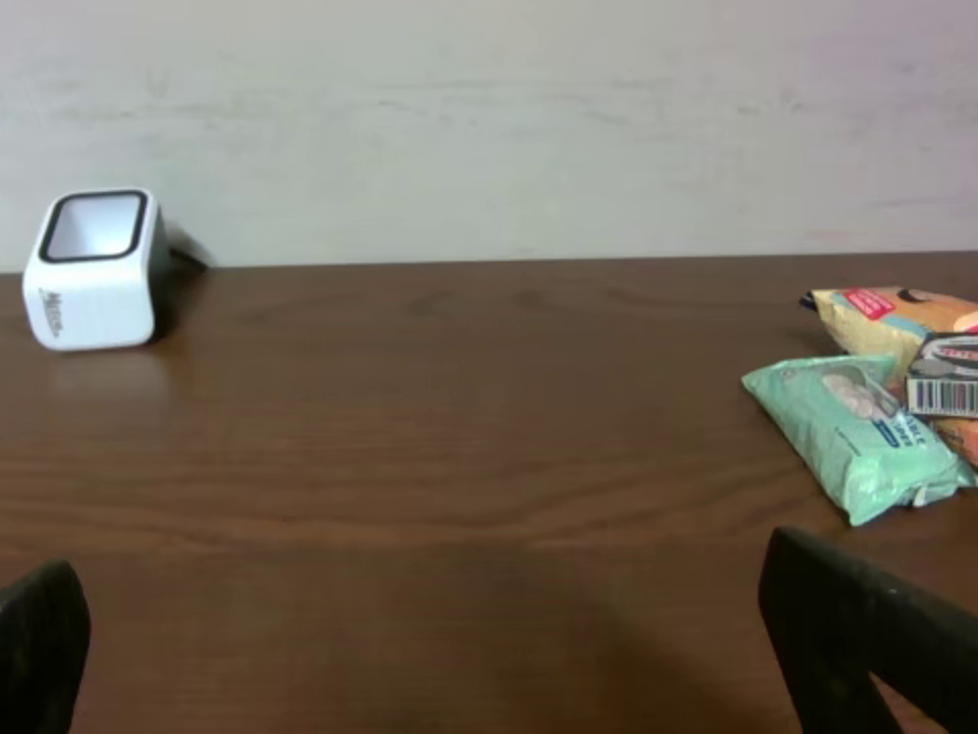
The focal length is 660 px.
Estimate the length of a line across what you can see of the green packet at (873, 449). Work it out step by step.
Real size ≈ 9.9 cm
Edge pixels: (809, 359), (913, 505)
Apparent size = √((913 - 809)² + (505 - 359)²) = 179 px
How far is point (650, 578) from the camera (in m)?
0.300
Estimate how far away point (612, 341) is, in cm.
48.3
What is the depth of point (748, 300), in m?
0.533
